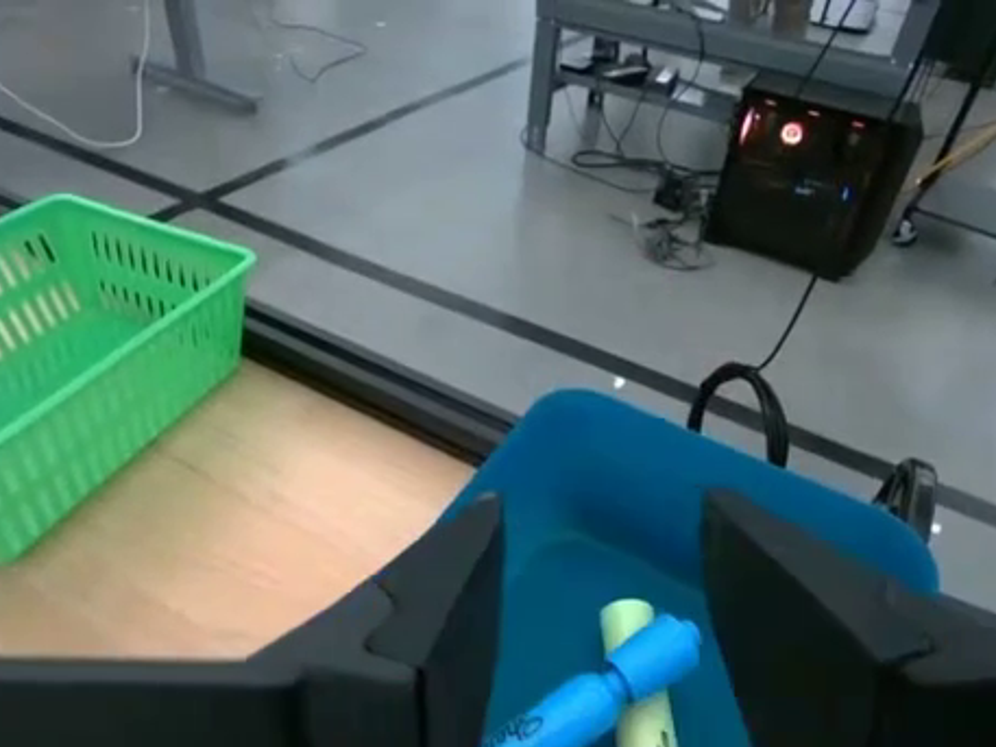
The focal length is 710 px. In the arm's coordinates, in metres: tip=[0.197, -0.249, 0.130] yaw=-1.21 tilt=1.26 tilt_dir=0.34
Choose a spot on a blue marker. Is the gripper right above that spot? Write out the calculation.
Blue marker: at (572, 719)
Going straight down, the gripper lands: below the image
Error right in the image: about 0.007 m
Error up in the image: about 0.019 m
Image right, in the arm's axes = (cos(yaw), sin(yaw)) = (cos(-1.21), sin(-1.21)) = (0.353, -0.936)
Image up, in the arm's axes = (-sin(yaw), cos(yaw)) = (0.936, 0.353)
Move = error right * image right + error up * image up = 0.007 * (0.353, -0.936) + 0.019 * (0.936, 0.353) = (0.020, 0.000) m
Goal = tip + move = (0.197, -0.249) + (0.020, 0.000) = (0.217, -0.249) m
Distance to move = sqrt(0.020^2 + 0.000^2) = 0.02000 m
Lined up (within 0.02 m)? 0.02000 >= 0.02, so no
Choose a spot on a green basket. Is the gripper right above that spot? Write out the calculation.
Green basket: at (29, 347)
Going straight down, the gripper lands: below the image
Error right in the image: about -0.230 m
Error up in the image: about 0.184 m
Image right, in the arm's axes = (cos(yaw), sin(yaw)) = (cos(-1.21), sin(-1.21)) = (0.353, -0.936)
Image up, in the arm's axes = (-sin(yaw), cos(yaw)) = (0.936, 0.353)
Move = error right * image right + error up * image up = -0.230 * (0.353, -0.936) + 0.184 * (0.936, 0.353) = (0.091, 0.280) m
Goal = tip + move = (0.197, -0.249) + (0.091, 0.280) = (0.288, 0.031) m
Distance to move = sqrt(0.091^2 + 0.280^2) = 0.294 m
Lined up (within 0.02 m)? 0.294 >= 0.02, so no
